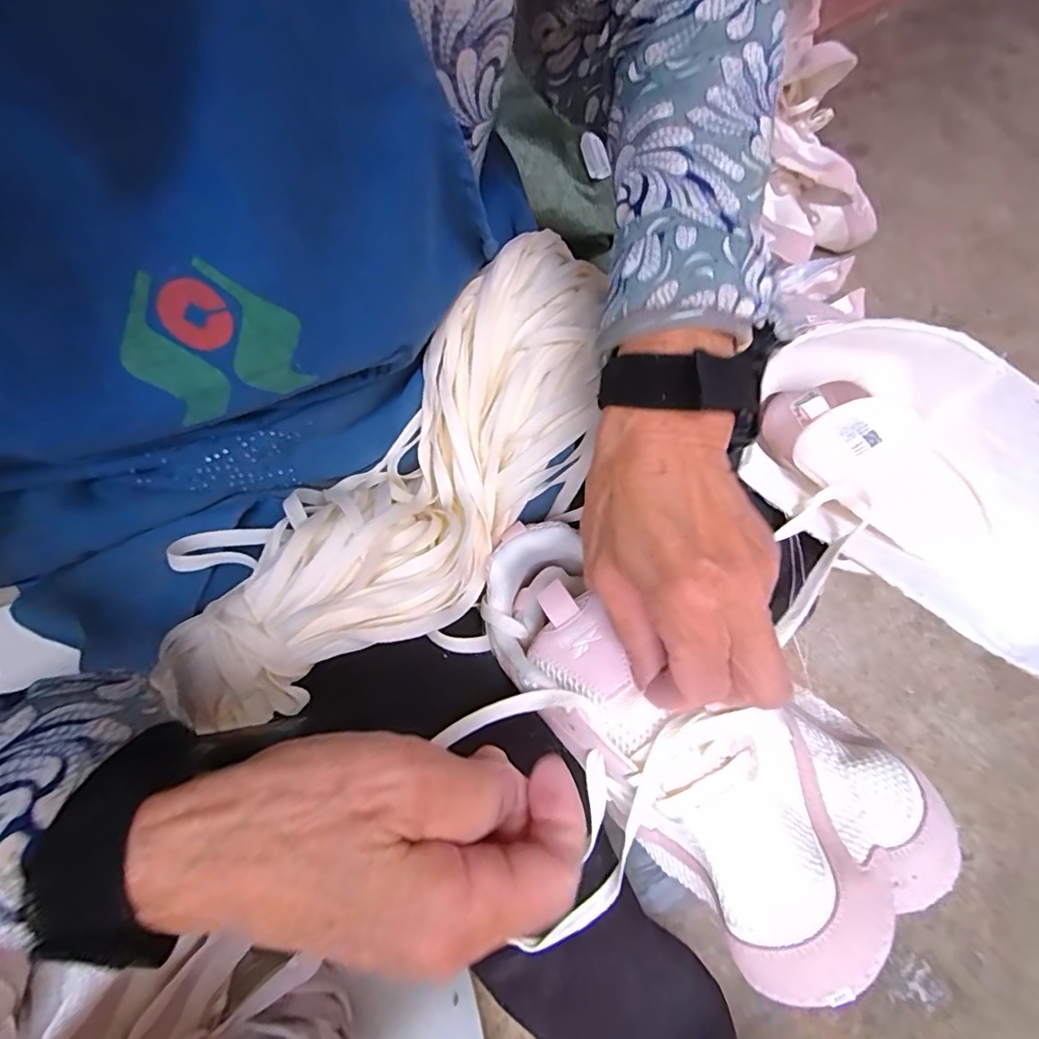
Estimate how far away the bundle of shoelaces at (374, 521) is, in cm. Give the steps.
Edge pixels: (152, 683), (603, 277)
True span ≈ 32.7 cm
Span in the image = √((603 - 152)² + (683 - 277)²) = 607 px
Focal length ≈ 540 px
Depth = focal length × true span / span in the image = 540 × 32.7 / 607 = 29.1 cm
